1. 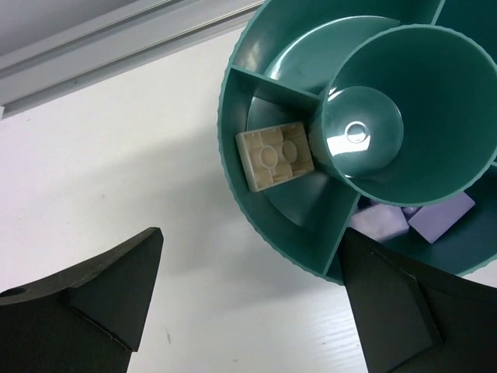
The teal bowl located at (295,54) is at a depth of 168 mm.
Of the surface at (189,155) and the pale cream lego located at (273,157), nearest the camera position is the pale cream lego located at (273,157).
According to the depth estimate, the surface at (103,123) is 242 mm from the camera.
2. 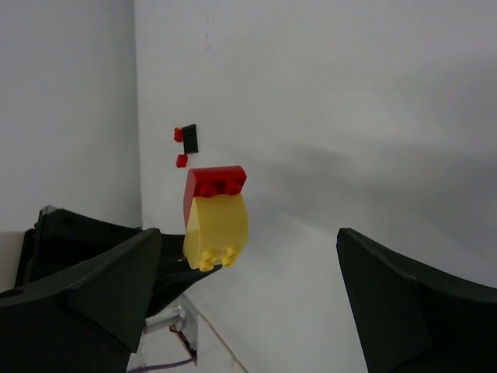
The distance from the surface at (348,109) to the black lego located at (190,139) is 321 mm.
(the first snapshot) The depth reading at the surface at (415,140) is 160 mm.
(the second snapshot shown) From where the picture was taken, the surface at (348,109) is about 262 mm away.
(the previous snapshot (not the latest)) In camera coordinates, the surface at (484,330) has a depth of 56 mm.
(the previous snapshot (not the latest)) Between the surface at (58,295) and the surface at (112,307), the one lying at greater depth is the surface at (112,307).
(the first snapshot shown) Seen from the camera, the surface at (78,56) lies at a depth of 260 mm.
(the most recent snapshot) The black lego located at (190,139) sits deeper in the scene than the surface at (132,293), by 409 mm.
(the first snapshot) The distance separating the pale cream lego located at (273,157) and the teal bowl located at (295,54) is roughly 61 mm.
